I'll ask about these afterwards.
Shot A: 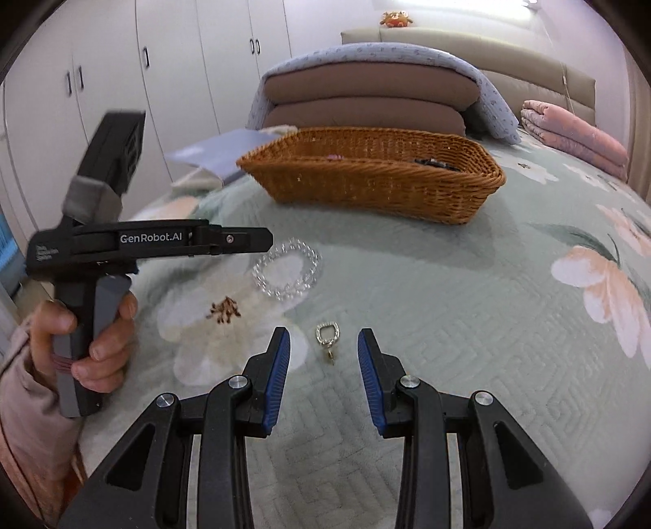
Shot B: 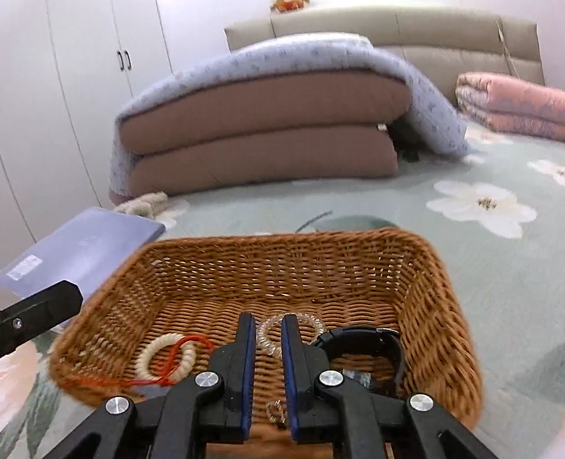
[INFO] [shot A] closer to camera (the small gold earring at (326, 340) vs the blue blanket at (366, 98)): The small gold earring
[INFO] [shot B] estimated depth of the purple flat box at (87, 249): 38 cm
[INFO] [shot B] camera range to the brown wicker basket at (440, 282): 18 cm
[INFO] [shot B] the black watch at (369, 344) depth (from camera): 19 cm
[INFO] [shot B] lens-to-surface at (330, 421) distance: 7 cm
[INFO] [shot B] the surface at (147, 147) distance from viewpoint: 61 cm
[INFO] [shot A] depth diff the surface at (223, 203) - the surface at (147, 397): 21 cm
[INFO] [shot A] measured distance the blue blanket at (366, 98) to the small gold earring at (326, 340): 68 cm
